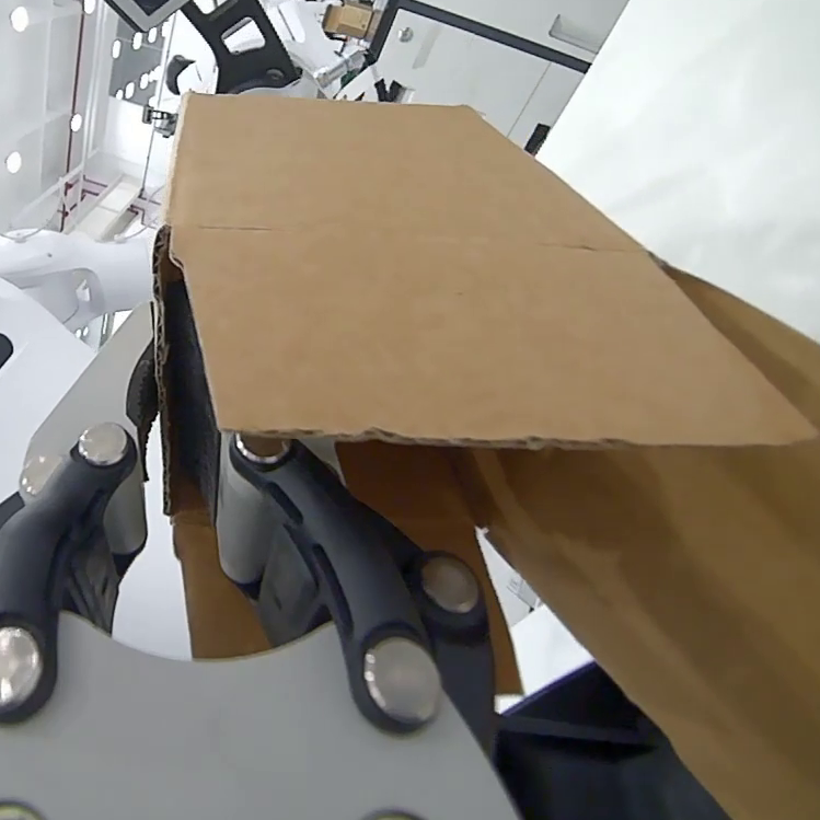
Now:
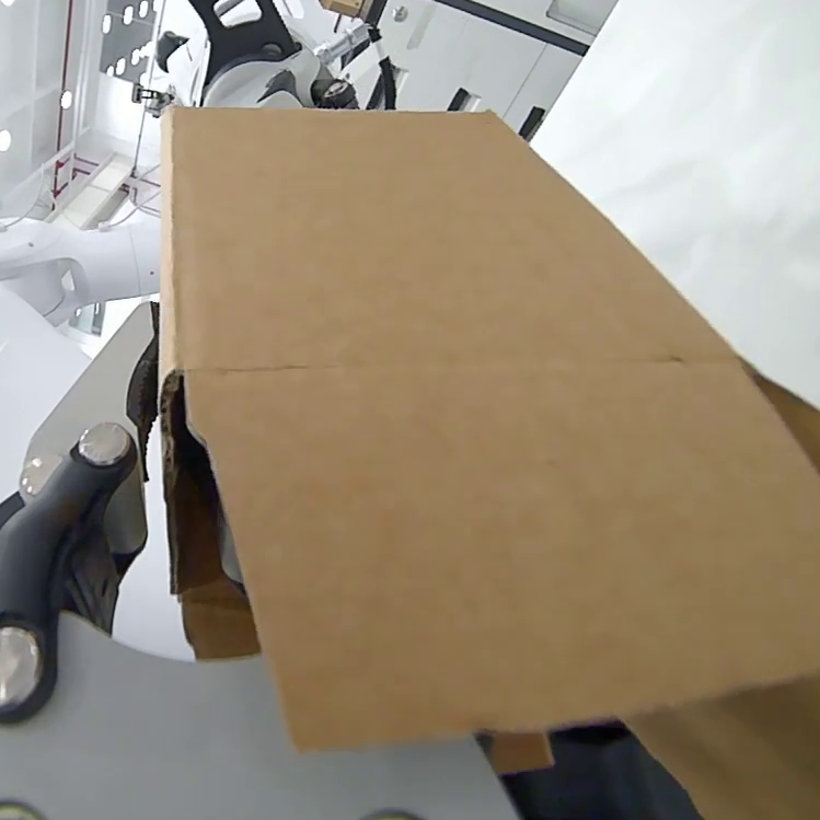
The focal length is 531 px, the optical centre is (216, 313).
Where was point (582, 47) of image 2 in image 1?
[584, 65]
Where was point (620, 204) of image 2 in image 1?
[622, 212]
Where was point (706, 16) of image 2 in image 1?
[702, 31]
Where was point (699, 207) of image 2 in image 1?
[698, 213]
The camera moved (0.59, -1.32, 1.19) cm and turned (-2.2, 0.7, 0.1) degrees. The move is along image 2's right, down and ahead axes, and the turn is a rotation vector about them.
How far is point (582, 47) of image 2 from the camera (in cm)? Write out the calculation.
Same point in image 1: (584, 65)
Lens distortion: too large to triangulate
Depth by eye ≈ 83.6 cm
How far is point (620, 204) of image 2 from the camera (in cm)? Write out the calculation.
Same point in image 1: (622, 212)
Lens distortion: too large to triangulate
Depth by eye ≈ 45.0 cm
